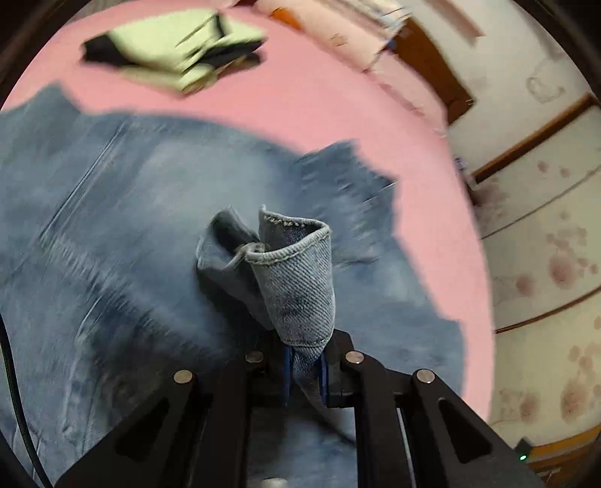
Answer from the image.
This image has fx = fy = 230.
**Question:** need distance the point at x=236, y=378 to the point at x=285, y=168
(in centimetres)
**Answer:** 23.2 cm.

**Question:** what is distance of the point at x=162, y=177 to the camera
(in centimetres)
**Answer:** 16.8 cm.

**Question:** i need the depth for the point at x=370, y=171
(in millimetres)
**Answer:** 311 mm.

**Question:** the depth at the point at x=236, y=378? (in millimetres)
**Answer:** 65 mm.

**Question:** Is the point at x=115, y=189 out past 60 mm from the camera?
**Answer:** Yes.

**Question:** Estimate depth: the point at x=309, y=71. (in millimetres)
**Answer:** 477 mm.

